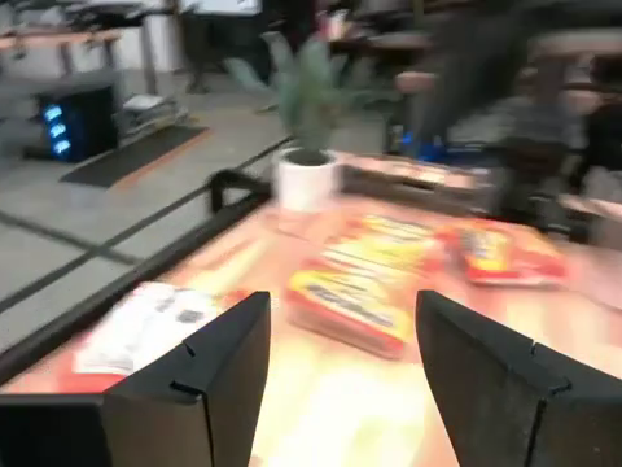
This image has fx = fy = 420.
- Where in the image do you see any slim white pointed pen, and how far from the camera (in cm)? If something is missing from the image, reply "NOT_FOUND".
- NOT_FOUND
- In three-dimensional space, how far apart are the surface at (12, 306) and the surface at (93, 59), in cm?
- Approximately 240.6 cm.
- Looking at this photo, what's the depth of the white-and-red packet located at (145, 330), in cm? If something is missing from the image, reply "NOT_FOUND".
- Maybe 36.9 cm.
